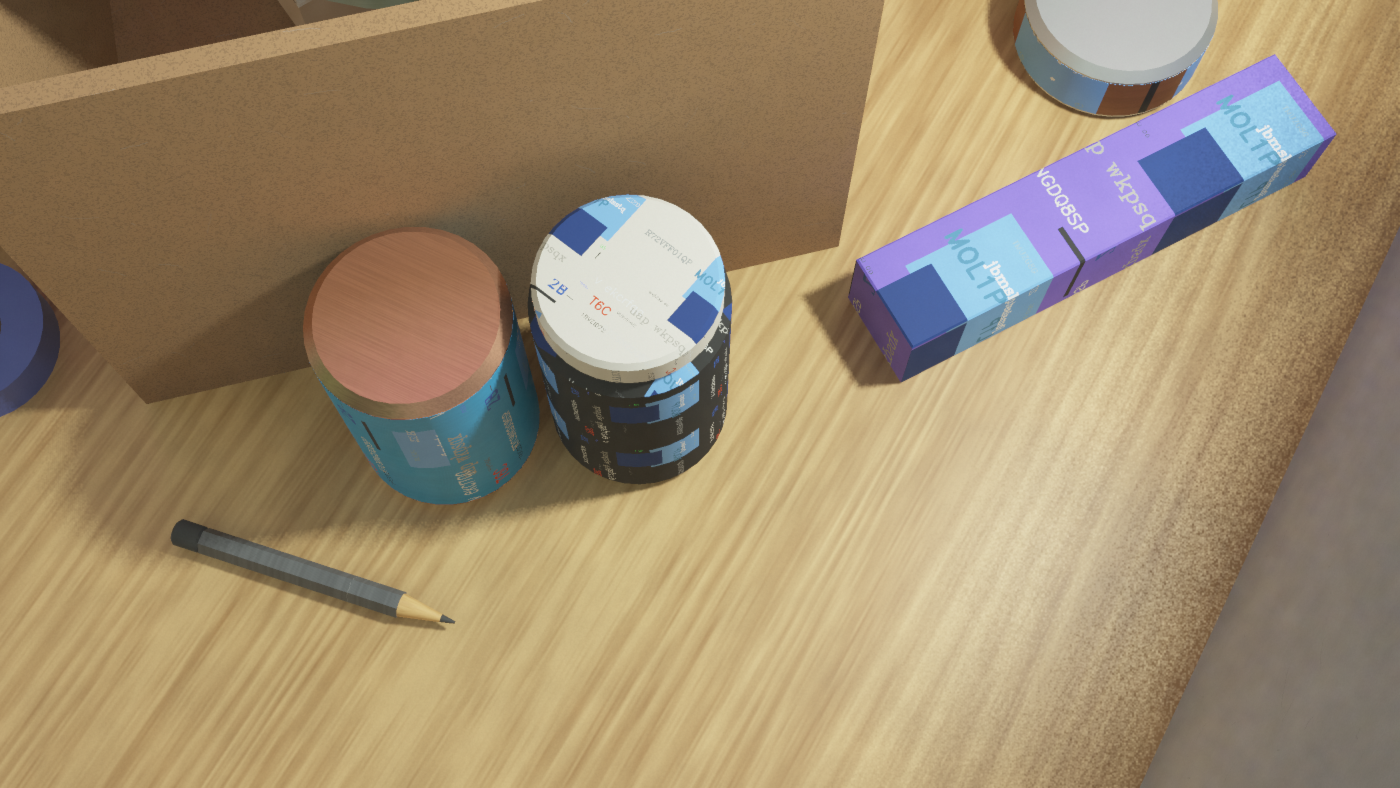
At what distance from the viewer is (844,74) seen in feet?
1.824

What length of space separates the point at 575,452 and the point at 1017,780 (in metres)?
0.214

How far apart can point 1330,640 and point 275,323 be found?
39.9 centimetres

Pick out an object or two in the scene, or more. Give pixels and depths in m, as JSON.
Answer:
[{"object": "pencil", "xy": [301, 572], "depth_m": 0.626}, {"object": "jar", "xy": [633, 336], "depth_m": 0.538}]

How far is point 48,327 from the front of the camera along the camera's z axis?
660 mm

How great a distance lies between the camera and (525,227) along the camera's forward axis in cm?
60.1

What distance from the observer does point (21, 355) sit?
0.649 metres

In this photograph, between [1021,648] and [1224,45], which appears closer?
[1021,648]

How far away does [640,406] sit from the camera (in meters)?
0.560

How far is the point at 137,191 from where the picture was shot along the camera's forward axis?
51.3 centimetres

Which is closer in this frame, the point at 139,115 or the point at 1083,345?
the point at 139,115

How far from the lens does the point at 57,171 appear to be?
1.614 feet

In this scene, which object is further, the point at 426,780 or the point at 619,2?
the point at 426,780

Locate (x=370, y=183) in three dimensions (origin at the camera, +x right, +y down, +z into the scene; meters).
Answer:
(-0.113, -0.072, 0.544)

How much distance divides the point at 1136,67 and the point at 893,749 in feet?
1.006

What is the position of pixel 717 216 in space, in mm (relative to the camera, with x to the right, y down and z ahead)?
(7, -71, 633)

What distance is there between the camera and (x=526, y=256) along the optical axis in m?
0.624

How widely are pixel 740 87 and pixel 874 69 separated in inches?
7.49
